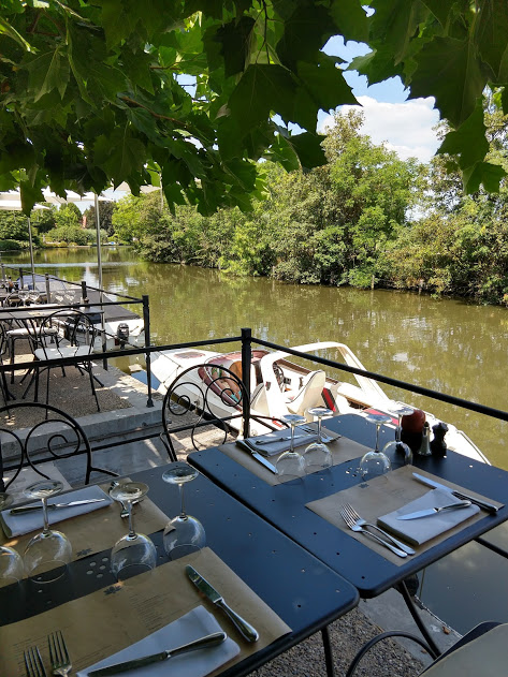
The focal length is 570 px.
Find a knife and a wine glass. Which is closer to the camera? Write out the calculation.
Knife: pixel (54, 505), depth ≈ 106.8 cm
Wine glass: pixel (46, 542), depth ≈ 92.2 cm
Comparison: 92.2 < 106.8
Closer: wine glass
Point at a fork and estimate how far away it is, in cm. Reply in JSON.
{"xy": [377, 528], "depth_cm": 101.9}
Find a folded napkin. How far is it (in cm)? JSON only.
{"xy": [430, 521], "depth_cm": 103.6}
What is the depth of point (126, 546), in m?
0.902
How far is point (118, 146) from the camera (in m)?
0.998
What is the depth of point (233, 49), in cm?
64.4
